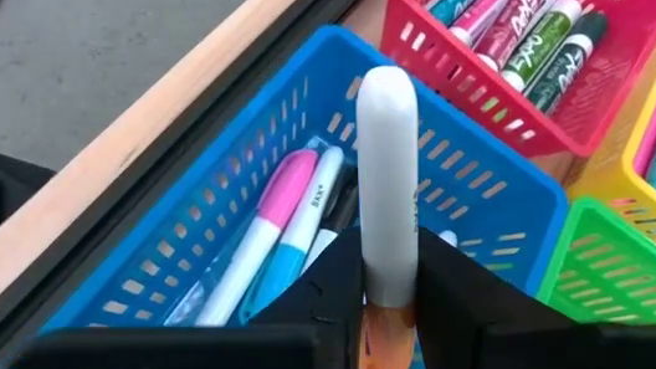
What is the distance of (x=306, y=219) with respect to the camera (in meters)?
0.167

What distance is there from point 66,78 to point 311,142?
108.0 centimetres

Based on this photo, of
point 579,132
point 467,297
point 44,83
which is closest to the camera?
point 467,297

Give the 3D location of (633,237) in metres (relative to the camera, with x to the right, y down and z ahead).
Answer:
(0.115, 0.020, 0.145)

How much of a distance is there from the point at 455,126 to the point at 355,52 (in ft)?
0.150

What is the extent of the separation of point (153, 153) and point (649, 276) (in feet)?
0.658

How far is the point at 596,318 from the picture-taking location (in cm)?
18.9

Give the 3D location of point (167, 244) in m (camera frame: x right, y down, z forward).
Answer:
(-0.051, 0.019, 0.132)

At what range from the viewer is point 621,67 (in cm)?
18.7

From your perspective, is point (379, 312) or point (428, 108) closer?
point (379, 312)

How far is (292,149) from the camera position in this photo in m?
0.181

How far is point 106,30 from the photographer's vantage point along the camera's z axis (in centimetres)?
108.3

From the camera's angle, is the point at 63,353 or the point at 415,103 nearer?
the point at 63,353

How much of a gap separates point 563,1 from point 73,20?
3.961 feet

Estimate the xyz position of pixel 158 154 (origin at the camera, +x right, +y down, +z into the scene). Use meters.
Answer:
(-0.064, -0.011, 0.155)

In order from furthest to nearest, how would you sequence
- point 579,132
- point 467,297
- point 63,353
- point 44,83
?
point 44,83
point 579,132
point 467,297
point 63,353

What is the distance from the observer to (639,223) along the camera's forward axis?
0.168m

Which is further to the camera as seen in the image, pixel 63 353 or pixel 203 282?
pixel 203 282

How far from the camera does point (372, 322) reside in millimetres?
90

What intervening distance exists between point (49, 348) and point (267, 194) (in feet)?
0.440

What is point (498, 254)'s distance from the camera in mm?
156

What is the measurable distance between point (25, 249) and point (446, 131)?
0.529 feet

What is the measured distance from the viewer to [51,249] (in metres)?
0.138
